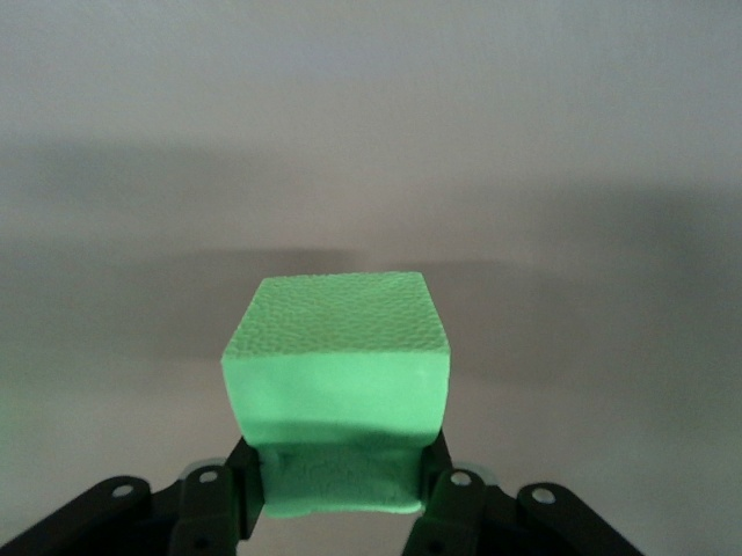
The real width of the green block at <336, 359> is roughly 5.9 cm.
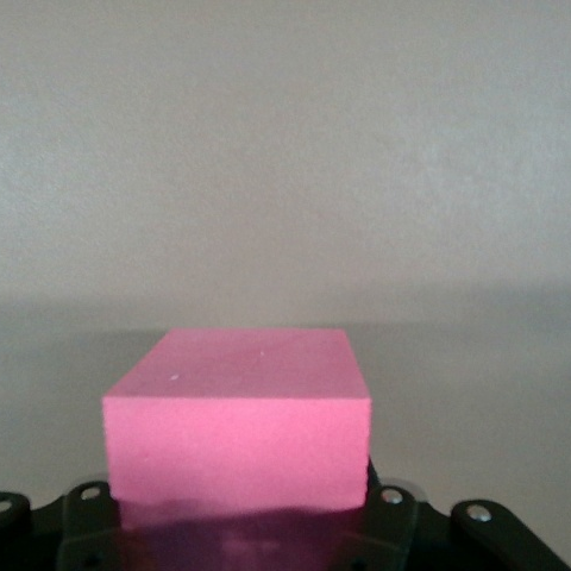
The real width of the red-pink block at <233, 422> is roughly 5.9 cm.
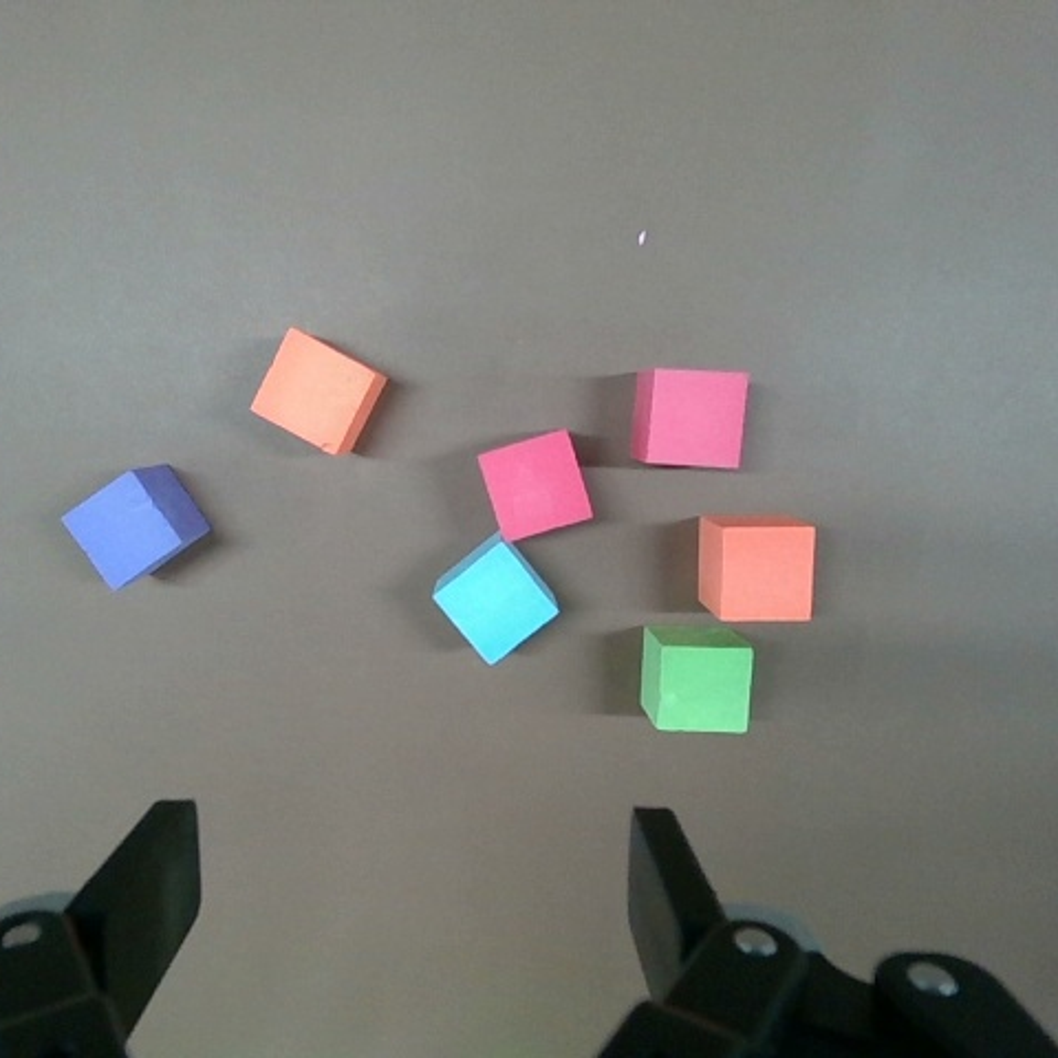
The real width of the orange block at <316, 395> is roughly 6.8 cm.
